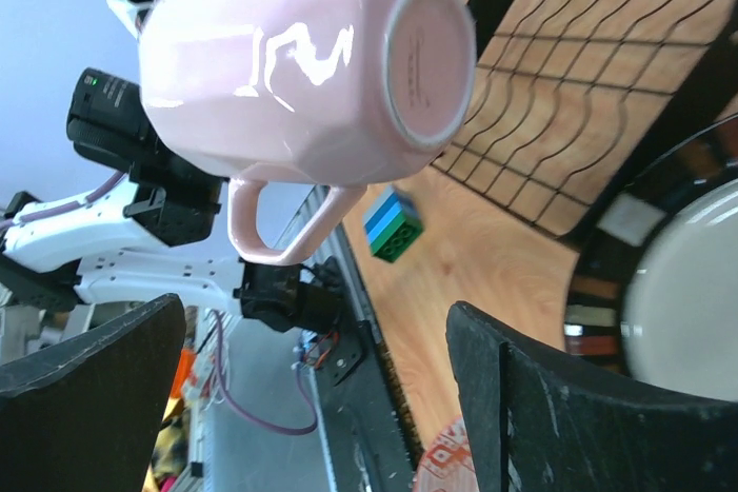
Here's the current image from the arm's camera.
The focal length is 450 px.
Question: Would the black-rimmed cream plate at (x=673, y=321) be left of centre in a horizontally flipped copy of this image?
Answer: yes

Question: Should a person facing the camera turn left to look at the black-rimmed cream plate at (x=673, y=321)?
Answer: yes

